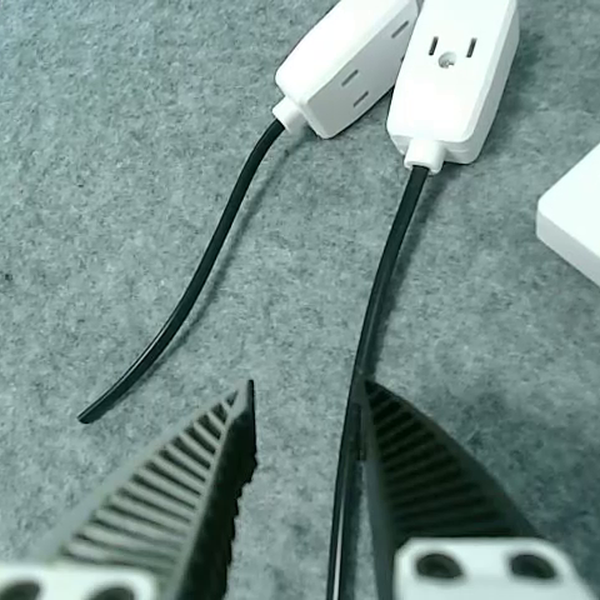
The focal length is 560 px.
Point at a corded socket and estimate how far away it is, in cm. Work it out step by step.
Location: (340, 69)
Endpoints: (314, 27), (382, 95)
Apparent size = sqrt((382 - 314)^2 + (95 - 27)^2) = 96 px
True size: about 3.2 cm
Distance = focal length * true size / apparent size = 560 * 3.2 / 96 = 18.7 cm
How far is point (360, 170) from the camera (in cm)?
19.7
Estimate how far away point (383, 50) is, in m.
0.184
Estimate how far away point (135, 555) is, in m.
0.079
